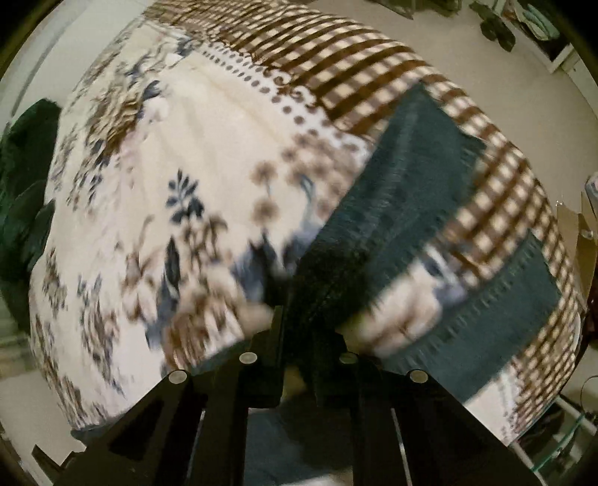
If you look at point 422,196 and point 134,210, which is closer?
point 422,196

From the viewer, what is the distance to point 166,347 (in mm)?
240

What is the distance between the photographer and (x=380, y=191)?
161mm

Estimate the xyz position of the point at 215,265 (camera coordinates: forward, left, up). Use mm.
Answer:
(220, 82, -11)

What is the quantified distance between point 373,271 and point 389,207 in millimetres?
49

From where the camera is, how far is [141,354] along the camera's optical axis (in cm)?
25.3

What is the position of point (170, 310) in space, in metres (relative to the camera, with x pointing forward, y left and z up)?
(0.236, 0.150, -0.066)

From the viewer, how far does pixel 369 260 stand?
0.162 meters

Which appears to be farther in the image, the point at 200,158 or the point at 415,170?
the point at 200,158

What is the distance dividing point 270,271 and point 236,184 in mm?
91

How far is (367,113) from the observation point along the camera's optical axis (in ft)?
0.608

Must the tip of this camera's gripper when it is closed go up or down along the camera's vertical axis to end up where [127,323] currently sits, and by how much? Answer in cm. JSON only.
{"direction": "down", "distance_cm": 6.4}

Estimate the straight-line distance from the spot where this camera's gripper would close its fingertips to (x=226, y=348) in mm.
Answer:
132

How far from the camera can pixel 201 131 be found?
0.735ft

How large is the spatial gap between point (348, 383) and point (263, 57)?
1.073 ft

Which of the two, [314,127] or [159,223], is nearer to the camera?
[314,127]

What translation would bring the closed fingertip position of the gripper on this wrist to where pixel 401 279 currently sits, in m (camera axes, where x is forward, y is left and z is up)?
(0.033, -0.077, 0.018)

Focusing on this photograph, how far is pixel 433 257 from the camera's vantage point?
0.515 ft

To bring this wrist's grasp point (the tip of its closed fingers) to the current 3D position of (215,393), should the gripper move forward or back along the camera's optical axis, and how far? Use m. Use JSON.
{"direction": "back", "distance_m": 0.075}

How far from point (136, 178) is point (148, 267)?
0.418 ft

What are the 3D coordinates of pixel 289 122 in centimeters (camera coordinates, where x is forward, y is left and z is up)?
(20.2, 0.9, 13.0)

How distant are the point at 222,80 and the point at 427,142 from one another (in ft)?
0.821

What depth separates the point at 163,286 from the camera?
0.237m

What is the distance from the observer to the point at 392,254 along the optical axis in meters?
0.160

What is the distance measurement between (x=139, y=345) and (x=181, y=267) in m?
0.153

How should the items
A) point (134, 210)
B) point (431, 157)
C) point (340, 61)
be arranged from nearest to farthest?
point (431, 157) → point (340, 61) → point (134, 210)

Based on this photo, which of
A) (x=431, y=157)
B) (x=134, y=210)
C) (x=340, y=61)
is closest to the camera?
(x=431, y=157)
